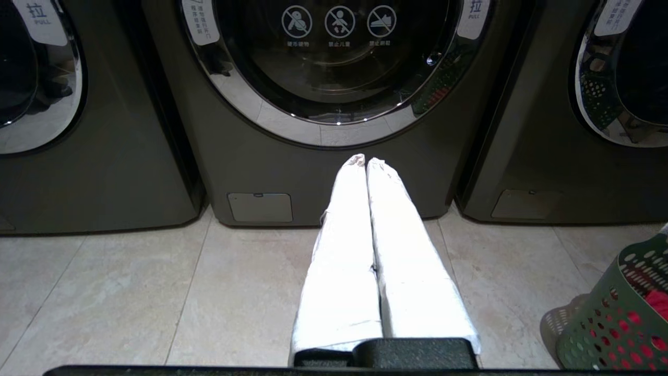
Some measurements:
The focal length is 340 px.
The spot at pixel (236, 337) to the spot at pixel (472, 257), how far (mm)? roughly 623 millimetres
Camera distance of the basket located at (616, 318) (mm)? roughly 555 millimetres
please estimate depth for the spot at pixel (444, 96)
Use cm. roughly 70.5 centimetres
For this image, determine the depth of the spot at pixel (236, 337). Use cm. roughly 76.0 centimetres
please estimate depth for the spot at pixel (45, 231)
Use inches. roughly 36.4 inches
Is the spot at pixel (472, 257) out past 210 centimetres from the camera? no
